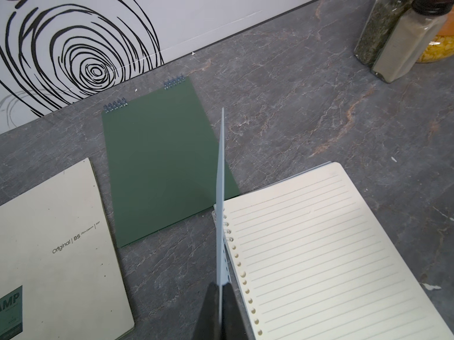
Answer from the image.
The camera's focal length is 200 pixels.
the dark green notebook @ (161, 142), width Probably around 0.186 m.
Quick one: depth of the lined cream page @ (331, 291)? Around 0.223 m.
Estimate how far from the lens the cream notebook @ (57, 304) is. 0.252 m or so.
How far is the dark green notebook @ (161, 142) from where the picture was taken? It's 0.345 m away.
